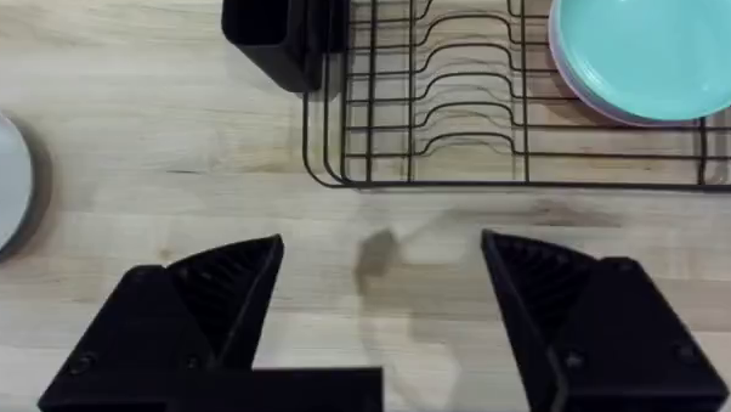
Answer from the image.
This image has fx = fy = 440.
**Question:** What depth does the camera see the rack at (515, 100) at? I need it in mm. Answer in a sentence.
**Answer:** The estimated depth of the rack at (515, 100) from the camera is 434 mm.

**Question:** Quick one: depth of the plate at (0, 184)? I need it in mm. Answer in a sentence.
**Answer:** Relative to the camera, the plate at (0, 184) sits at a depth of 479 mm.

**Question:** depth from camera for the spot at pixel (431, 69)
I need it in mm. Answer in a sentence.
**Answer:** The distance from the camera to the spot at pixel (431, 69) comes out to 446 mm.

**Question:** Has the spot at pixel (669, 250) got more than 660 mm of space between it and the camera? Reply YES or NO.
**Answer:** NO

